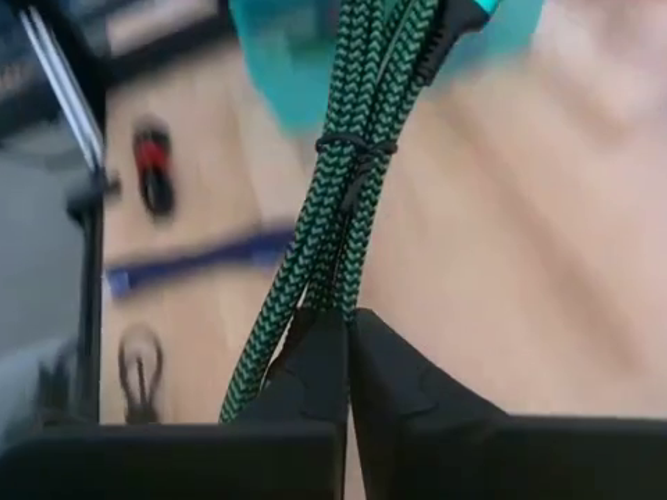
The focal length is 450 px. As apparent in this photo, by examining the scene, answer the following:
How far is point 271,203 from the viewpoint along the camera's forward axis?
0.376m

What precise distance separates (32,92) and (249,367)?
614 mm

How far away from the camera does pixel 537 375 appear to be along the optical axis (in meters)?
0.261

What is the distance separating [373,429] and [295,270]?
3.9cm

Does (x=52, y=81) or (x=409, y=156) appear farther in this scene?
(x=52, y=81)

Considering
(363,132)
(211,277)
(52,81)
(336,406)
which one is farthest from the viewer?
(52,81)

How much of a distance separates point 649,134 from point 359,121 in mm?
319

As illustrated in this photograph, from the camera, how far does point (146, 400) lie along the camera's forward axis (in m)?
0.303

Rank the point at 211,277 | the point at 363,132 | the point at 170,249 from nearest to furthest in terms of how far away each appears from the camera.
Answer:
the point at 363,132
the point at 211,277
the point at 170,249

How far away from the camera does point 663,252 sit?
283 millimetres

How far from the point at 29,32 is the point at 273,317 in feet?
1.695

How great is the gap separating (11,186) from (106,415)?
6.485ft

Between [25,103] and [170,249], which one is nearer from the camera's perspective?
[170,249]

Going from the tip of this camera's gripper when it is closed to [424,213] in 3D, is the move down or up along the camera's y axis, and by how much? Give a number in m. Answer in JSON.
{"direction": "up", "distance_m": 0.046}

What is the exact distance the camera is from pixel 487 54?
401 millimetres

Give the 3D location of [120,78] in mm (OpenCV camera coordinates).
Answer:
(-256, -206, 526)

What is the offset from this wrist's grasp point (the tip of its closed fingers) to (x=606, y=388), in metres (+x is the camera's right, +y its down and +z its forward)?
(0.143, 0.055, 0.141)

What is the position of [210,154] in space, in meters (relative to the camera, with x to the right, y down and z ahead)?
(-0.118, -0.091, 0.428)

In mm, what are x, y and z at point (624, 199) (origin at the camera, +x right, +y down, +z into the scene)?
(190, -33, 307)

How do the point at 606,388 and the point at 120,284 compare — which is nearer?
the point at 606,388

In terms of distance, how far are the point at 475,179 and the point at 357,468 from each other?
21.5 centimetres

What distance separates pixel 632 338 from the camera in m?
0.261

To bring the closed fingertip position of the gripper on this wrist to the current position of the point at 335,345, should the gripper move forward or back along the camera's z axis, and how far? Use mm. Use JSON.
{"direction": "back", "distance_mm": 25}

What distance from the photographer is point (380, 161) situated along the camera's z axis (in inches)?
4.01

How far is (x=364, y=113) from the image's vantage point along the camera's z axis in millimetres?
99

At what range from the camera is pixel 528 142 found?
34.9cm

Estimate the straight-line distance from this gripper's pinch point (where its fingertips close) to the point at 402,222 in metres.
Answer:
0.235
